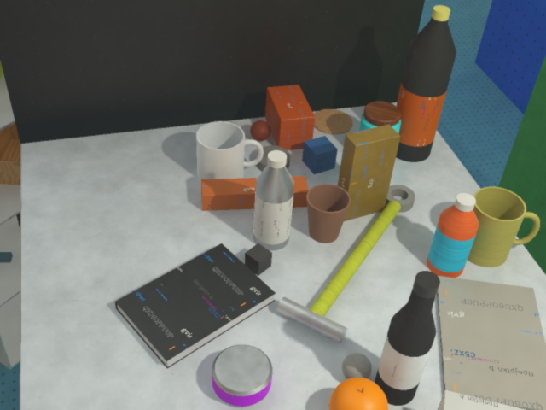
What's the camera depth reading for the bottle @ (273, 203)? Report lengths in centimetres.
109.8
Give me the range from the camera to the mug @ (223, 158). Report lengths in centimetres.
124.1
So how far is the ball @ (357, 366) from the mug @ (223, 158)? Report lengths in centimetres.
47.2
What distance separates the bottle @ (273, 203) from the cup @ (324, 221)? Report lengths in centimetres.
10.3
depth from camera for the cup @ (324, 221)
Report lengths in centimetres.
114.5
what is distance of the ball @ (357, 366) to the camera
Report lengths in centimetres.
95.4
